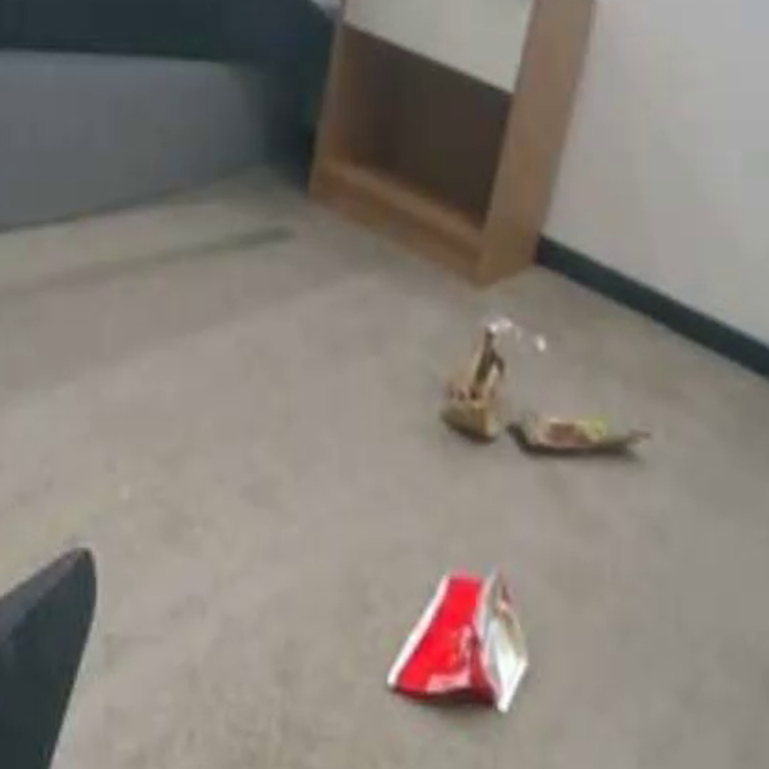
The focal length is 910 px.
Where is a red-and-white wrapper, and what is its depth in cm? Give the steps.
Position in the image: (463, 655)
Edges: (413, 629), (526, 647)
Size in the image = sqrt((526 - 413)**2 + (647 - 629)**2) = 114 px
Physical size ~ 10.6 cm
Distance = focal length * physical size / size in the image = 910 * 10.6 / 114 = 84.6 cm
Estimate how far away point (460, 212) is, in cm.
178.2
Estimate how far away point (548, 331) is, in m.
1.644
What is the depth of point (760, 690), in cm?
91.6
